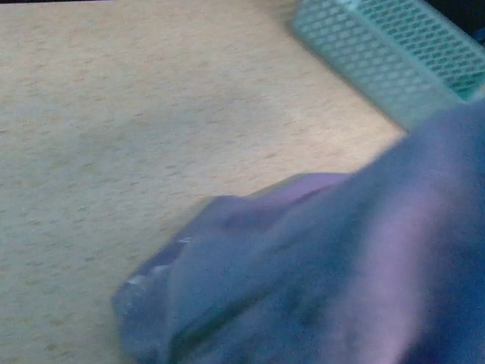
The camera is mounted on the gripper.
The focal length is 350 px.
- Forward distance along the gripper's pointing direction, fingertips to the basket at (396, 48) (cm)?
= 42.3
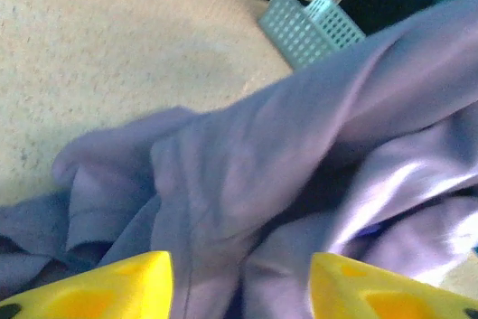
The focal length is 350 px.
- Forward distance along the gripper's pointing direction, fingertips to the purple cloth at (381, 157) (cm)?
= 2.9
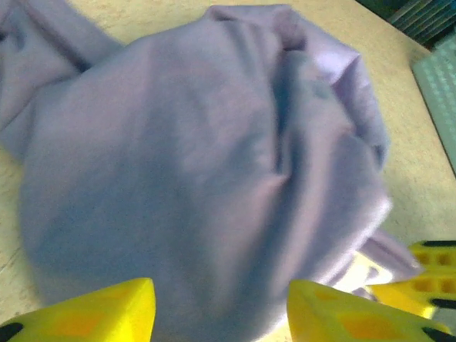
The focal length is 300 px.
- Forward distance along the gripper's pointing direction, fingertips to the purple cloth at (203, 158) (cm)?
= 8.2
